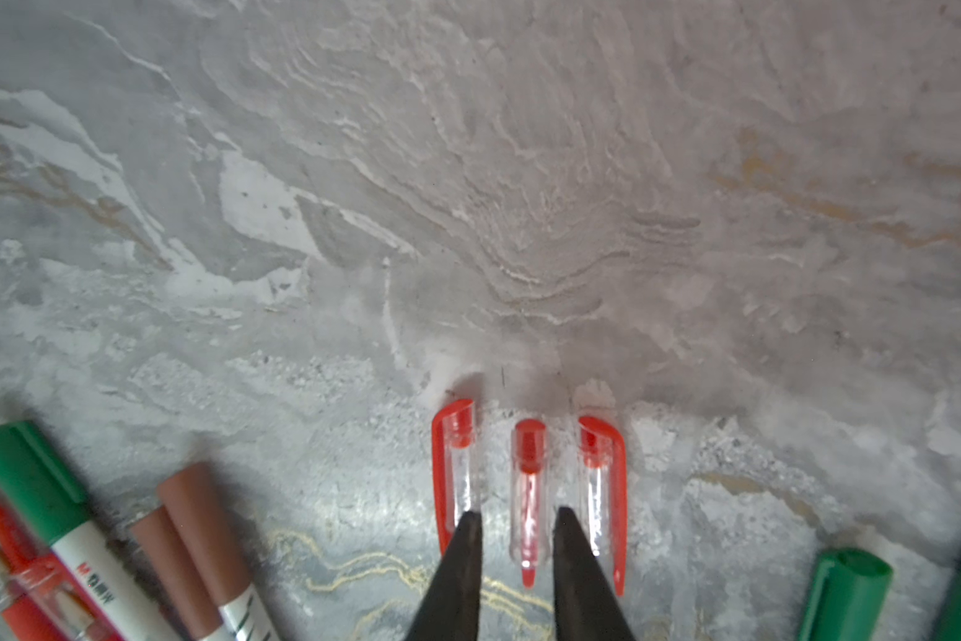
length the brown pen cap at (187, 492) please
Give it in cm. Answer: 4.2
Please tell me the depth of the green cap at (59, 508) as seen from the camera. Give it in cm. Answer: 13.5
